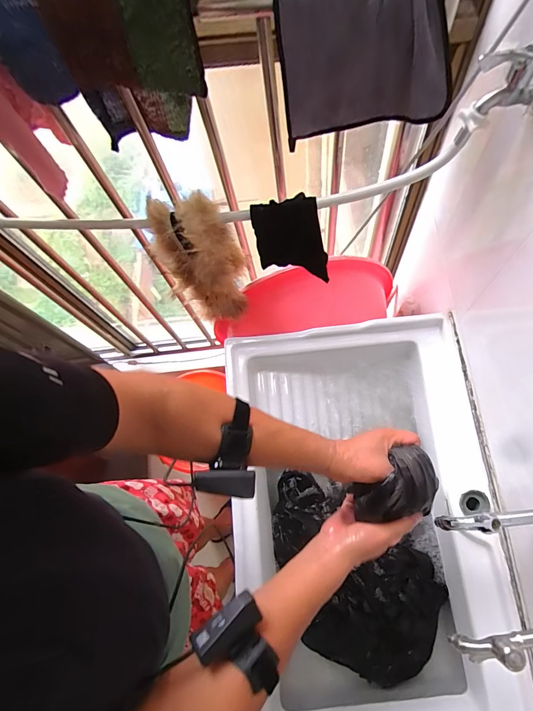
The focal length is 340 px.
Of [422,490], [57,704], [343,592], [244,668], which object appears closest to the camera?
[57,704]

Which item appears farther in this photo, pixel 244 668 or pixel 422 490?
pixel 422 490

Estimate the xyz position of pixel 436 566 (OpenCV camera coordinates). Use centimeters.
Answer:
(36.3, 45.0, 61.6)

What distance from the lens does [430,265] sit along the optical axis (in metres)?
0.97

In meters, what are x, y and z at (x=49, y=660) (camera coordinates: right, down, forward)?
(-0.149, 0.215, 0.232)

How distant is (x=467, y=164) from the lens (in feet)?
2.52

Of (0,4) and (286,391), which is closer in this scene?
(0,4)

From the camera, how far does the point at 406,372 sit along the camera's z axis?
77.1 centimetres

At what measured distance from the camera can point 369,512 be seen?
416 mm

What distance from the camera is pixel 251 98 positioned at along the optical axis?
748 millimetres

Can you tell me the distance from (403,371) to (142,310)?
3.840ft

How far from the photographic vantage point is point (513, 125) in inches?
26.09

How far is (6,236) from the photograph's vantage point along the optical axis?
1.07 m

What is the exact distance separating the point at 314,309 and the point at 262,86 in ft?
1.41

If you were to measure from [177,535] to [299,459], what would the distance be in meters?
0.42

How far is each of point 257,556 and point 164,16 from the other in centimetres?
83.4

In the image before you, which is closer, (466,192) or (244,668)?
(244,668)

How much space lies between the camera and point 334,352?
78.3 centimetres

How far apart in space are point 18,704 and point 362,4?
2.620 ft

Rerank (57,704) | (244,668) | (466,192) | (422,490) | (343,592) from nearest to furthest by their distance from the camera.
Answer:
1. (57,704)
2. (244,668)
3. (422,490)
4. (343,592)
5. (466,192)

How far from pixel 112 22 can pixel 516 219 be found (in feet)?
2.59

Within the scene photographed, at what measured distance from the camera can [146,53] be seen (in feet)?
1.83

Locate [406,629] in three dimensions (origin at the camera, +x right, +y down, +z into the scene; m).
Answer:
(0.283, 0.556, 0.576)
